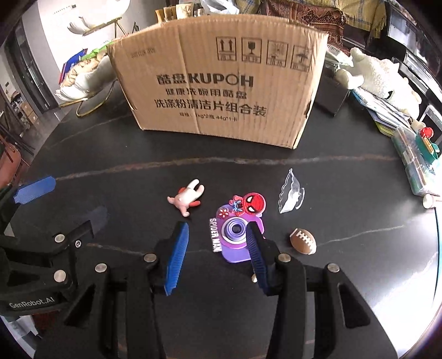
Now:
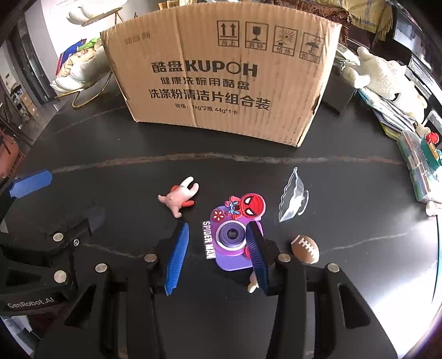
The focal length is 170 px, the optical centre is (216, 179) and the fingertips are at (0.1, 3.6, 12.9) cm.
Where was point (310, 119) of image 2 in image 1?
[304, 122]
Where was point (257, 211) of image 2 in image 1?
[258, 208]
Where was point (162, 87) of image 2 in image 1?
[167, 98]
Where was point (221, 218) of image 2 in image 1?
[226, 215]
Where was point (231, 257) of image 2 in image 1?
[236, 250]
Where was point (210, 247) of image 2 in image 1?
[217, 241]
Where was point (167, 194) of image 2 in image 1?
[176, 196]
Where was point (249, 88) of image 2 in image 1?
[246, 97]
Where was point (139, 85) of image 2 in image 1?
[145, 95]
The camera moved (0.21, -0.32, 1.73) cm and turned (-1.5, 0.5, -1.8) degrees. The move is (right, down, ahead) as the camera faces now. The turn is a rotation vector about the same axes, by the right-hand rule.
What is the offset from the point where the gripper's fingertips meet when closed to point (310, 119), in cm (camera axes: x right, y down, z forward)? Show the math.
Match in image 1: (304, 122)
Lens distortion: too large to triangulate
Depth by eye: about 14.6 cm
Right of the camera: about 9.6 cm
Down from the camera: about -6.2 cm
Offset = (right, down, depth) - fingertips = (9.6, -6.2, 14.6) - (0.1, 3.6, 12.9) = (9.5, -9.8, 1.7) cm
Between the fingers? no
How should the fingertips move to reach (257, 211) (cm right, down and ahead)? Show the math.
Match in image 1: (258, 208)
Lens distortion: small
With the camera's turn undone = (258, 208) rotated by (1.5, -0.5, 1.8) degrees = (255, 205)
Disparity in y = 205 - 211 = -6 px, too small to triangulate
Depth by eye: about 13.6 cm
Right of the camera = (x - centre x) * depth / focal length = (257 - 216) * 13.6 / 170 = 3.3 cm
Down from the camera = (y - centre y) * depth / focal length = (211 - 179) * 13.6 / 170 = 2.6 cm
Offset = (right, down, depth) - fingertips = (3.3, 2.6, 13.6) - (0.1, 3.6, 12.9) = (3.2, -1.0, 0.7) cm
Between the fingers? maybe
